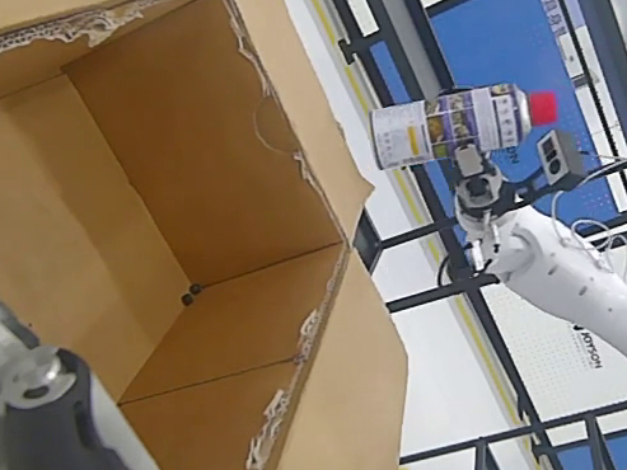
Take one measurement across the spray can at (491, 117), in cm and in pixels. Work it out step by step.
True size ≈ 19.3 cm
Endpoints: (373, 140), (556, 105)
Size in pixels = √((556 - 373)² + (140 - 105)²) = 186 px
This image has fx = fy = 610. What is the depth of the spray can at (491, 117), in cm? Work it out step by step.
Depth = focal length · true size / size in pixels = 610 · 19.3 / 186 = 63.3 cm
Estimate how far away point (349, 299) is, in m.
0.46
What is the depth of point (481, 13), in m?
3.06
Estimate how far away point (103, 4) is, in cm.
28.1
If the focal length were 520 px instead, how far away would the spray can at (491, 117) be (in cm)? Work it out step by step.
Depth = focal length · true size / size in pixels = 520 · 19.3 / 186 = 54.0 cm
